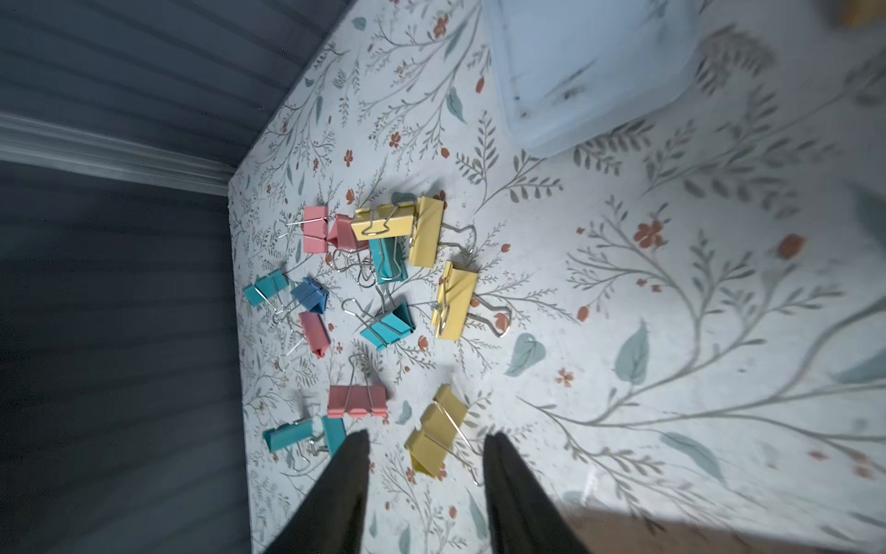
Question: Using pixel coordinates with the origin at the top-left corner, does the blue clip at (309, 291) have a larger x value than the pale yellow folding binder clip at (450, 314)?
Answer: No.

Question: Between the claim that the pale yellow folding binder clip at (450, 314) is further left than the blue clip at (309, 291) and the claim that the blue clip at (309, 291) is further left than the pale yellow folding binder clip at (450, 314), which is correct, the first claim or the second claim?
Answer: The second claim.

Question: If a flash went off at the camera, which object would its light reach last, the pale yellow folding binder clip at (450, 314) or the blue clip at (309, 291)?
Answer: The blue clip.

